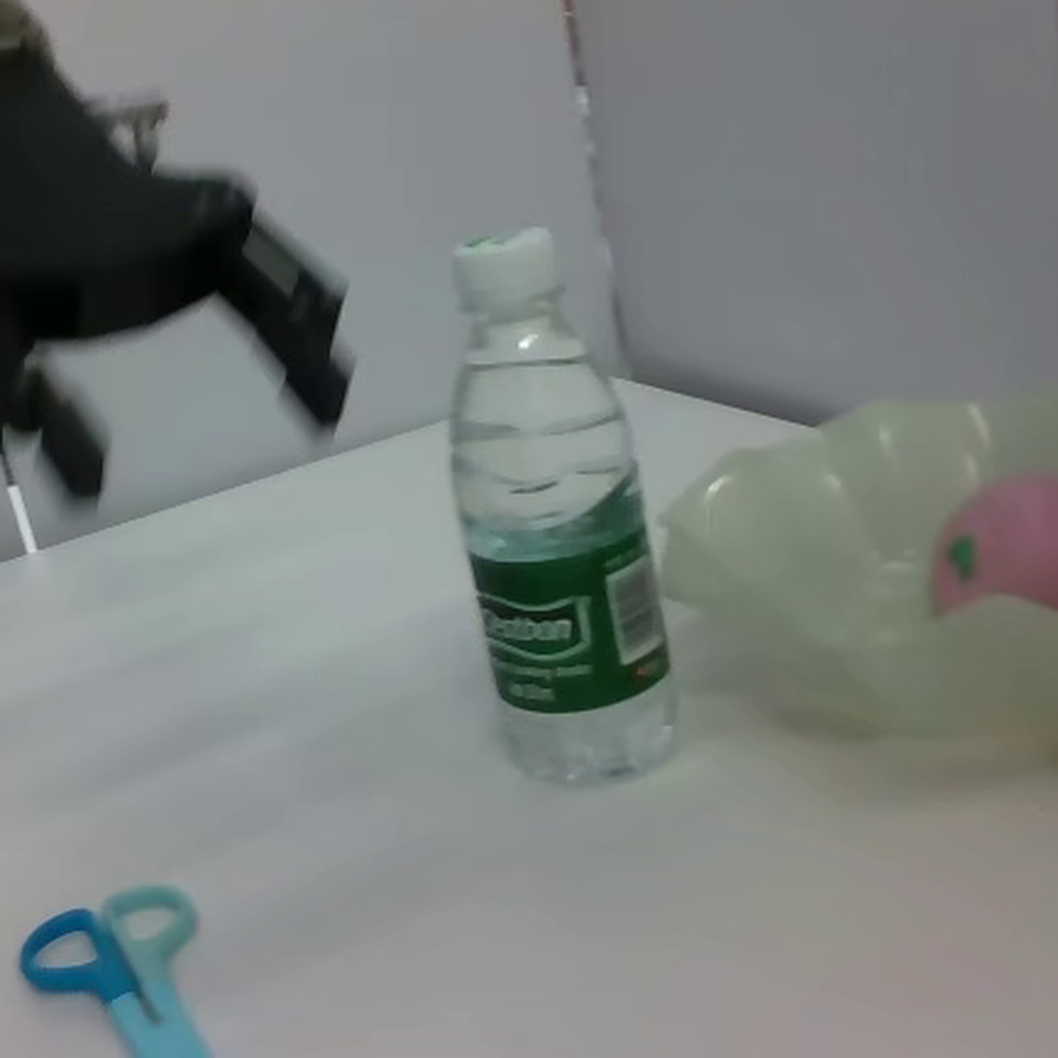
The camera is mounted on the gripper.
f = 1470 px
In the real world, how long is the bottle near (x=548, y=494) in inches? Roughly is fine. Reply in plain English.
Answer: Around 7 in, longest side.
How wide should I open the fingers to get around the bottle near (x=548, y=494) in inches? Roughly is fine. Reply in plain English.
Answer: 2 in or so.
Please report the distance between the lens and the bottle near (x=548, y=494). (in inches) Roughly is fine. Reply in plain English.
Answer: The depth is 18 in.
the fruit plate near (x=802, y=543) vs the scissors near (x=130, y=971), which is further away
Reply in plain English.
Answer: That's the fruit plate.
